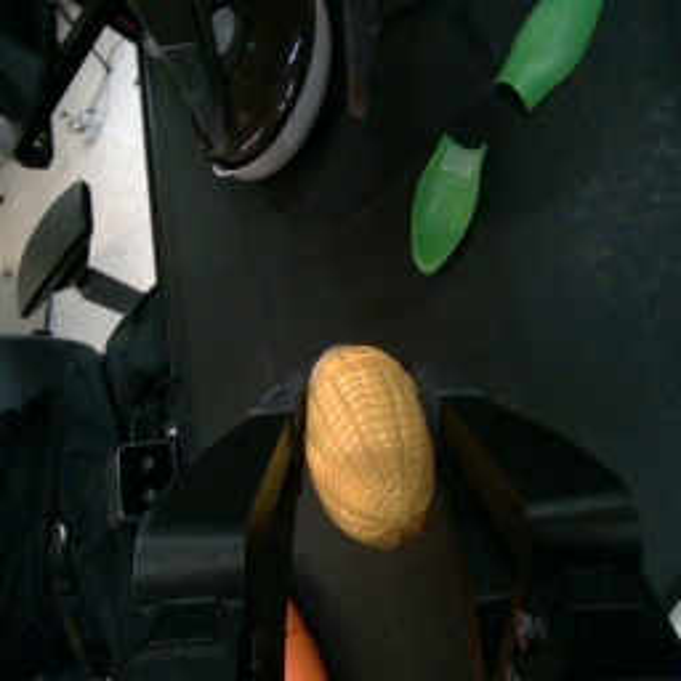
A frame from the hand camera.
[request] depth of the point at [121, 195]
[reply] From the lens, the point at [121, 195] is about 160.7 centimeters away.
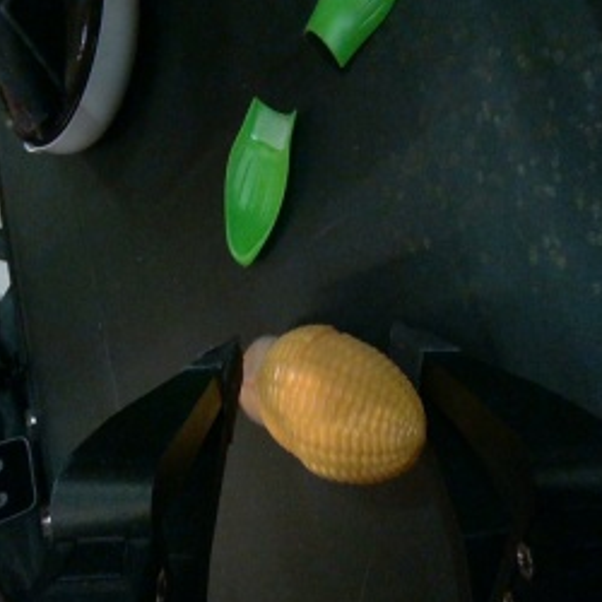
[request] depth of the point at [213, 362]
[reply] From the lens, the point at [213, 362] is about 11.7 centimeters away.
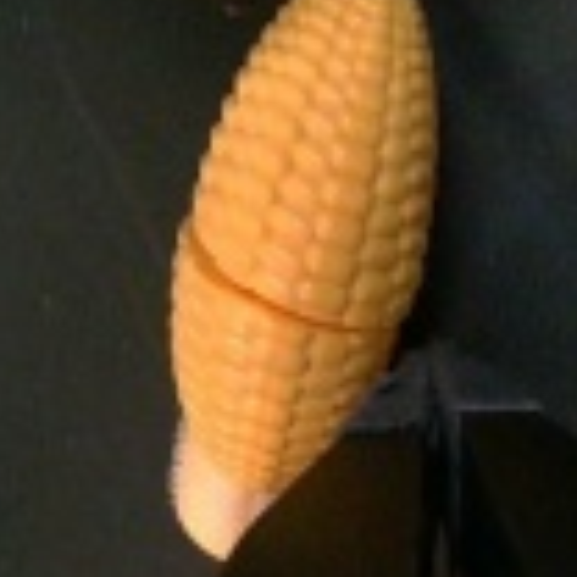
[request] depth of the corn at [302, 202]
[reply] From the lens, the corn at [302, 202] is about 12.3 centimeters away.
